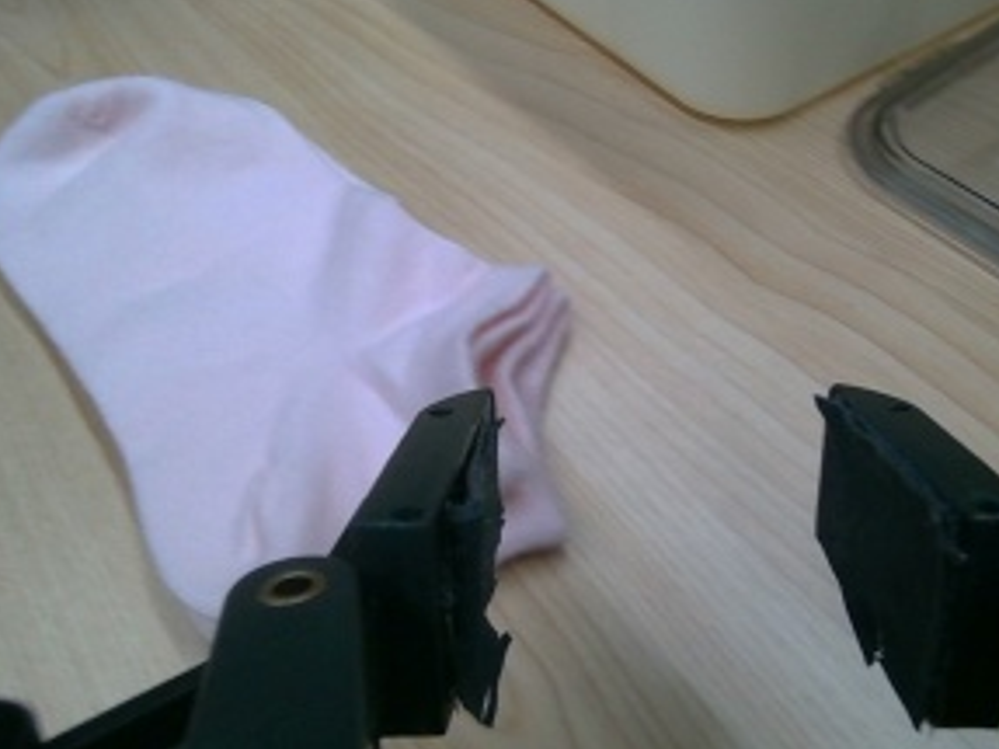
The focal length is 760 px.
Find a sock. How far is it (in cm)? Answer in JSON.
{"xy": [262, 343], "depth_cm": 17.3}
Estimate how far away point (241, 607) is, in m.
0.064
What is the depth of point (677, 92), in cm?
23.1
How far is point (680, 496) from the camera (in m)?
0.157
